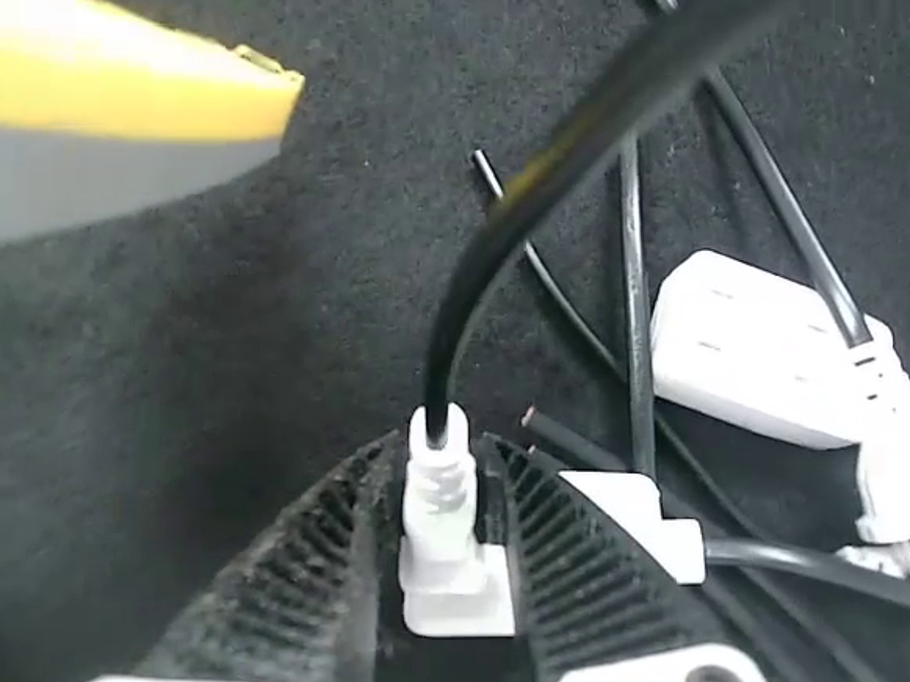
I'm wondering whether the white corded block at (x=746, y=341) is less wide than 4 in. Yes.
